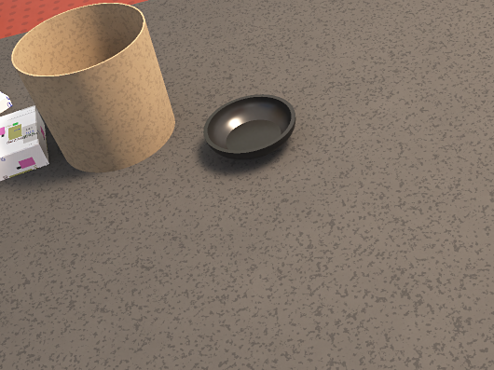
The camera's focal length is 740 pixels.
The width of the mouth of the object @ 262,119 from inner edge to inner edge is 3.0 inches.
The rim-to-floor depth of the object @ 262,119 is 0.7 inches.
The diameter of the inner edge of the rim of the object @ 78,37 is 4.6 inches.
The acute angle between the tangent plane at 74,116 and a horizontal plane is 88 deg.
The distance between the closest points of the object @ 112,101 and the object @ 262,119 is 1.7 inches.
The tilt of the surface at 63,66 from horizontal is 88 deg.
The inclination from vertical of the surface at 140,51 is 2 deg.
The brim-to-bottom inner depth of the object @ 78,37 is 4.1 inches.
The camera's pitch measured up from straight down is 49 deg.
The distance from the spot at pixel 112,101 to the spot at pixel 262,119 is 5.4 inches.
